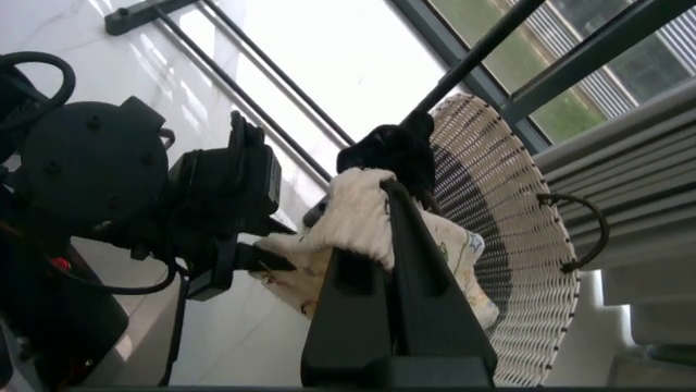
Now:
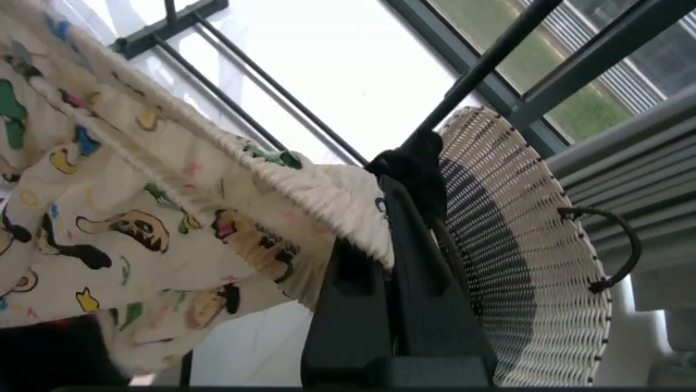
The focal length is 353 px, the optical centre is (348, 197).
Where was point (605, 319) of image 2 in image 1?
[573, 296]
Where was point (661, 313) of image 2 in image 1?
[627, 307]
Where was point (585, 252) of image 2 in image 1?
[559, 235]
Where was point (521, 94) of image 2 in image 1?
[509, 93]
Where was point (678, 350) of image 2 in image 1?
[640, 343]
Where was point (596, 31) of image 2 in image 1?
[581, 39]
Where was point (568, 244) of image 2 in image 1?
[544, 228]
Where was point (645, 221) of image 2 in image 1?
[620, 217]
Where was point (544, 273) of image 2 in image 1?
[521, 256]
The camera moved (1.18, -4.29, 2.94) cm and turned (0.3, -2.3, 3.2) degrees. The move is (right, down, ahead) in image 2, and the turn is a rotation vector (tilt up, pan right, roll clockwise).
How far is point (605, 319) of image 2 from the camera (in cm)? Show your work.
Same point in image 1: (573, 296)
Lens distortion: small
Without the rotation = (573, 296) rotated by (-0.3, 2.3, -3.2) degrees = (599, 287)
Shift in y = 287 − 319 = -32 px
Pixels from centre = 287 − 197 = 90 px
Depth = (focal length × move down − pixels from centre × move ahead) / shift = (353 × (-4.29) − 90 × 2.94) / (-32) = (-1514.37 − 264.6) / (-32) = -1778.97 / (-32) = 55.6 cm
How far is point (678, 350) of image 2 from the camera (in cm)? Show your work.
Same point in image 1: (640, 343)
Lens distortion: small
Without the rotation = (640, 343) rotated by (-0.3, 2.3, -3.2) degrees = (674, 333)
Shift in y = 333 − 350 = -17 px
Pixels from centre = 333 − 197 = 136 px
Depth = (focal length × move down − pixels from centre × move ahead) / shift = (353 × (-4.29) − 136 × 2.94) / (-17) = (-1514.37 − 399.84) / (-17) = -1914.21 / (-17) = 112.6 cm
